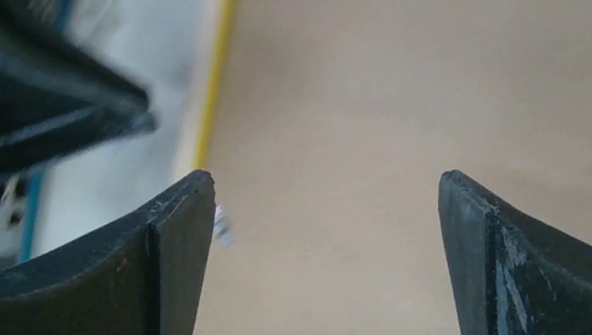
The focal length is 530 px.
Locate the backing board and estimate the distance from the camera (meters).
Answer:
(537, 9), 0.212 meters

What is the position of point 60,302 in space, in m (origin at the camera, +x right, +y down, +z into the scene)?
(-0.029, 0.017, 0.069)

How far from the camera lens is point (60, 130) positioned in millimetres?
266

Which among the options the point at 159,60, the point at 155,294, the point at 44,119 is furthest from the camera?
the point at 159,60

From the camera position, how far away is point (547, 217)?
216mm

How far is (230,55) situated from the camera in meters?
0.300

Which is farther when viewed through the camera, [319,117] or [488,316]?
[319,117]

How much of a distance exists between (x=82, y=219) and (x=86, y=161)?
0.140 ft

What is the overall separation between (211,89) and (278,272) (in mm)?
108

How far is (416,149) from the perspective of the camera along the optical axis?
9.64 inches

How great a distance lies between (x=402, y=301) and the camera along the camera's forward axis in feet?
0.832

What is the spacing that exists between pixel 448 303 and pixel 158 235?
0.174 meters

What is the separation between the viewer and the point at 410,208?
0.813 feet

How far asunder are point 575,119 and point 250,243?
17.6cm

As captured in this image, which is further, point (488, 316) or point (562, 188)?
point (562, 188)

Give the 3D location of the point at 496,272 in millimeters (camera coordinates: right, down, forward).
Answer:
(38, 20, 99)

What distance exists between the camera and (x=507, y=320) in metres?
0.094

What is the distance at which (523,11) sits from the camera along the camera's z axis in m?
0.216
